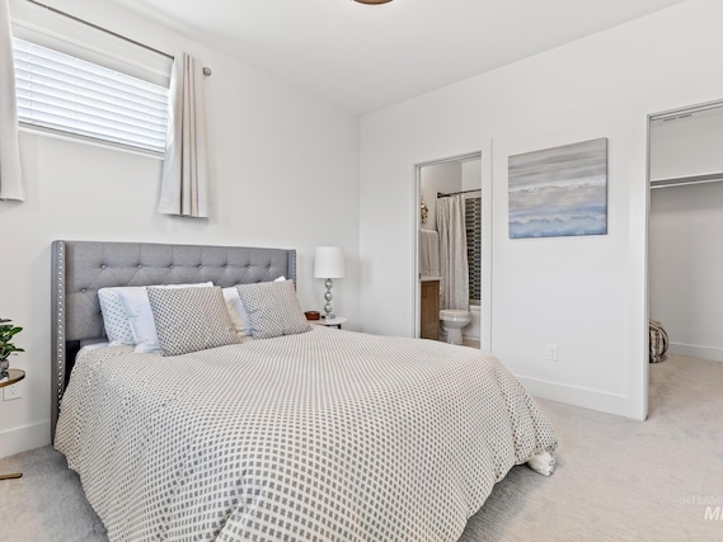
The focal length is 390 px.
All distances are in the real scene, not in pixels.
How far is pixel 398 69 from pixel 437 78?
401 millimetres

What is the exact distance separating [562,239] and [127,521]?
10.0 ft

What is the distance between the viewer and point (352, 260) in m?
4.29

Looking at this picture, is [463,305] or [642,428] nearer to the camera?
[642,428]

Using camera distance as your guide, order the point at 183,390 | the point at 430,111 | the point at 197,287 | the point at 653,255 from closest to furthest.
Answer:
the point at 183,390, the point at 197,287, the point at 430,111, the point at 653,255

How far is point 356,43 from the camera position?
9.63 ft

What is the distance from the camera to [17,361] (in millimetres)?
2210

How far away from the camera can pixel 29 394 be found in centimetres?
226

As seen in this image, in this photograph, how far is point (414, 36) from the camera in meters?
2.84

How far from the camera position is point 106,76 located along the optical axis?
8.22ft

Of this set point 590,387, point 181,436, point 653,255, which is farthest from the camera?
point 653,255

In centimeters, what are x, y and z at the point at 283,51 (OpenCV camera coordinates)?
(-60, -171, 307)

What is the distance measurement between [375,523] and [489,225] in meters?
2.74

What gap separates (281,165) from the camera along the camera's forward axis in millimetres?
3567

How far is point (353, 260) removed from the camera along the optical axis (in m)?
4.30

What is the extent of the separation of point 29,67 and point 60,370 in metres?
1.70

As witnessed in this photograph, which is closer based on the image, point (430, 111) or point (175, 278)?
point (175, 278)

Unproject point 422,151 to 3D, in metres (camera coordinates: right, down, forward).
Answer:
(0.60, -1.17, 3.84)

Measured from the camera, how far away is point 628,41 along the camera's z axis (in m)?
2.69

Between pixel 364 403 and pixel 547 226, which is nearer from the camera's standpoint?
pixel 364 403

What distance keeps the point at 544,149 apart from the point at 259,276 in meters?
2.48

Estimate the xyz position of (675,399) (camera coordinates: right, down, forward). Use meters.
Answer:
(2.43, 0.99, 3.03)

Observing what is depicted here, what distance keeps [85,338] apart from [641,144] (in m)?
3.73
